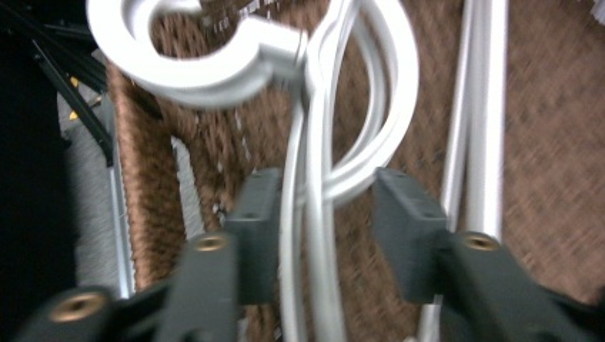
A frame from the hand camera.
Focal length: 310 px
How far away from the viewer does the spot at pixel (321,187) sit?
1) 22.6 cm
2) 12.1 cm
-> 2) 12.1 cm
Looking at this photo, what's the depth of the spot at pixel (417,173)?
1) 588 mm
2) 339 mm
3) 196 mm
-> 3) 196 mm
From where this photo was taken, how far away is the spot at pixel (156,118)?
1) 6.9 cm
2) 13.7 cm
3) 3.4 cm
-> 2) 13.7 cm
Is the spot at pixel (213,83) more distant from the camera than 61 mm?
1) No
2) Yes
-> 2) Yes
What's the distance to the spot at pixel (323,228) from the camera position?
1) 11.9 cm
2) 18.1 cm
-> 1) 11.9 cm
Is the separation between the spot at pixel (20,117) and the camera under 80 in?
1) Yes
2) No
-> 1) Yes
